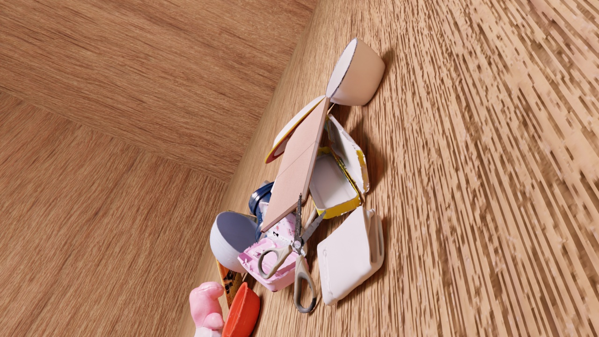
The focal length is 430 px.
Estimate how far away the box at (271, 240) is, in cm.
73.8
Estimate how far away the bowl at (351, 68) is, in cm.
74.4
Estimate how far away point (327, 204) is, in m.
0.74
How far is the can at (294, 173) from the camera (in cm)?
88.8
